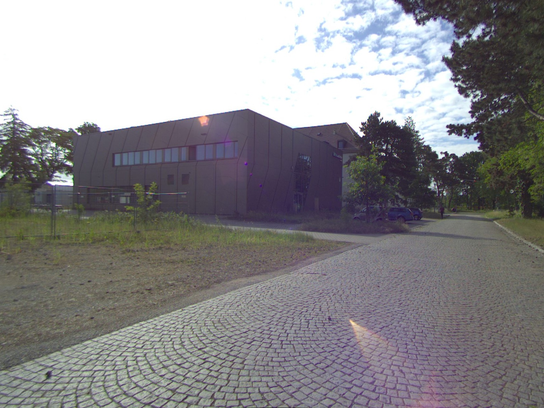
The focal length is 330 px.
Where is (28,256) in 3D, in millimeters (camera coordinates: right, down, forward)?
(-5903, 1220, 8205)

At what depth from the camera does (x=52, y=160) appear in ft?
260

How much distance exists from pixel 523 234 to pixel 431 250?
921 cm

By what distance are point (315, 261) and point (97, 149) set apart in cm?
4403

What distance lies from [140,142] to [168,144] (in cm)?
476

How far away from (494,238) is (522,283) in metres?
10.5

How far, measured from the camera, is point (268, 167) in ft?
118

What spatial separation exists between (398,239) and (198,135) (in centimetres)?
2606

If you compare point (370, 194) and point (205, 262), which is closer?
point (205, 262)

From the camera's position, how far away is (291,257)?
30.4 ft

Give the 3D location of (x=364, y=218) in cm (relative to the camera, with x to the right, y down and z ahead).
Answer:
(662, 101, 2376)

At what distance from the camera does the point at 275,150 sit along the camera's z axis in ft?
121

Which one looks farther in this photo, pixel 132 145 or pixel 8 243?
pixel 132 145

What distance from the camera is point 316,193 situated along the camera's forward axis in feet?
155

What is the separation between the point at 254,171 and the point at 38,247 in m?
24.8

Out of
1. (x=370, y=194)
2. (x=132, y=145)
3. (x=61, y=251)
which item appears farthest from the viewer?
(x=132, y=145)

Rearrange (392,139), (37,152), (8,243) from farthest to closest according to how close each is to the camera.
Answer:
(37,152)
(392,139)
(8,243)

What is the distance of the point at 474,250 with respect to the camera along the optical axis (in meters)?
11.2

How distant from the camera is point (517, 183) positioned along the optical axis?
32.6 m

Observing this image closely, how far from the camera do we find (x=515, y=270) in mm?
7762

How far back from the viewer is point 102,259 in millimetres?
8206

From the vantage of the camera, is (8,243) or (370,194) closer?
(8,243)

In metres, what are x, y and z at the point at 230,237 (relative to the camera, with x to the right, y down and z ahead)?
(-1.53, 1.20, 12.32)
